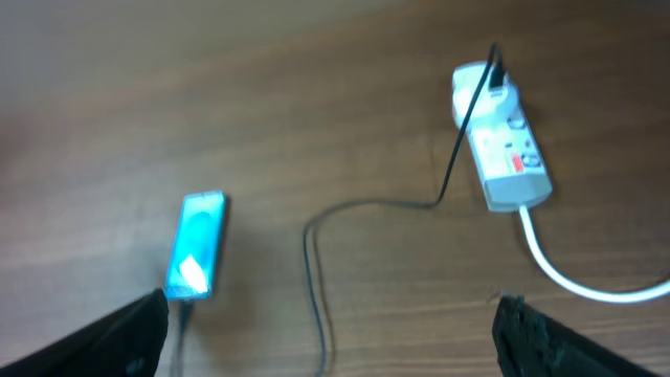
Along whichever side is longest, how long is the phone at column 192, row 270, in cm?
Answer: 14.9
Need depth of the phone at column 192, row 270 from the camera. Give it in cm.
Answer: 43.6
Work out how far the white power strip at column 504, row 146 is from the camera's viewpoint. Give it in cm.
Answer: 38.9
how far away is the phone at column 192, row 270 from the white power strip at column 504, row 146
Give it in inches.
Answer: 16.2
